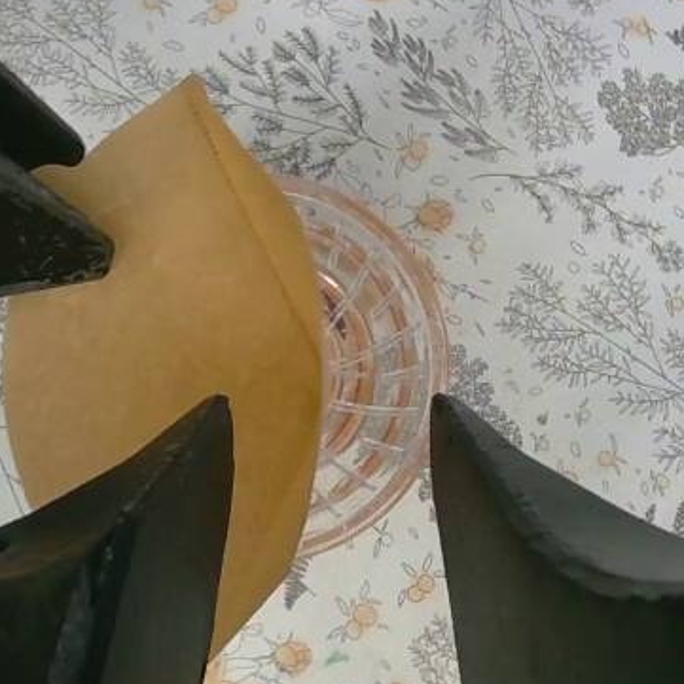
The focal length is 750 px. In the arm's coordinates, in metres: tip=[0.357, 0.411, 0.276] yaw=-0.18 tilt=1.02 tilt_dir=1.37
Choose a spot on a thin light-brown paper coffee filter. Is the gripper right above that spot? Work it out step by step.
Thin light-brown paper coffee filter: at (203, 309)
Going straight down, the gripper lands at: (325, 421)
Gap right in the picture ≈ -0.029 m
Gap up in the picture ≈ 0.027 m
Picture right, in the arm's axes = (cos(yaw), sin(yaw)) = (cos(-0.18), sin(-0.18)) = (0.984, -0.179)
Picture up, in the arm's axes = (-sin(yaw), cos(yaw)) = (0.179, 0.984)
Move = gap right · picture right + gap up · picture up = -0.029 · (0.984, -0.179) + 0.027 · (0.179, 0.984) = (-0.024, 0.032) m
Goal = tip + move = (0.357, 0.411) + (-0.024, 0.032) = (0.333, 0.443) m
Length of the move = √((-0.024)² + 0.032²) = 0.040 m
Lined up (within 0.02 m)? 0.040 ≥ 0.02, so no
